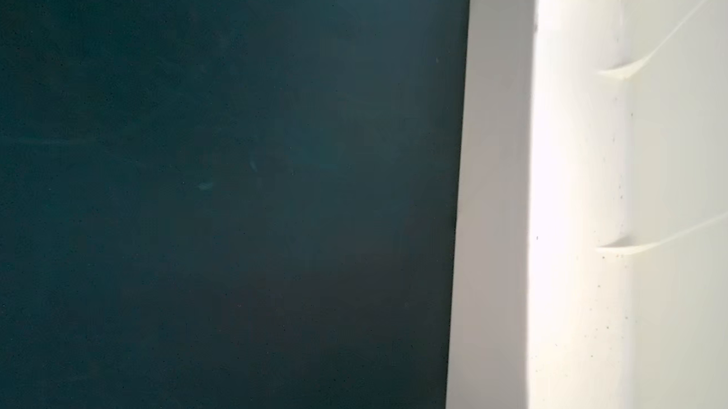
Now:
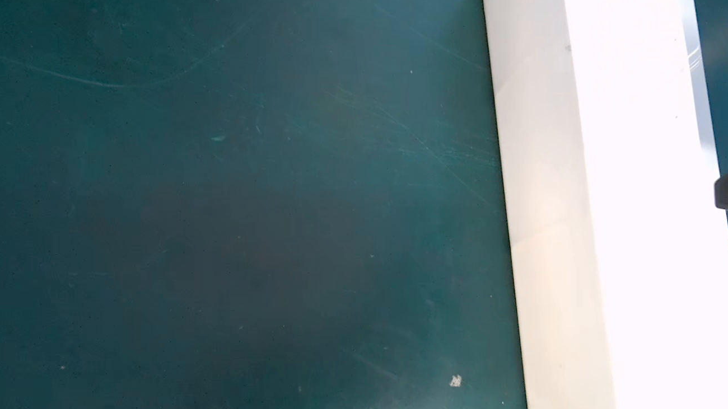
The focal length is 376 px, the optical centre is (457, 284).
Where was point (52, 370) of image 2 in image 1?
out of view
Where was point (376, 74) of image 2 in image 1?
[393, 72]
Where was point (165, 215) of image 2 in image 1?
[148, 293]
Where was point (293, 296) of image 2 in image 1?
[311, 373]
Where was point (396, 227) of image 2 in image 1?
[434, 265]
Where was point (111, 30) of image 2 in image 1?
[69, 74]
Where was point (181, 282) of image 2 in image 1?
[173, 374]
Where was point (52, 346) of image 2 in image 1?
out of view
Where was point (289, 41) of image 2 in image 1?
[282, 49]
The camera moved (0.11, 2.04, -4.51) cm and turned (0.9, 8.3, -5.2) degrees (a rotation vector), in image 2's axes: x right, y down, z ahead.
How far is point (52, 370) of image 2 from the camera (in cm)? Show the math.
In image 1: out of view, so can't triangulate
Depth ~ 13.1 cm
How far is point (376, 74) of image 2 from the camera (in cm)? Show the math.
In image 1: (393, 72)
Lens distortion: small, but non-square pixels can throw off triangulation
Depth ~ 19.6 cm
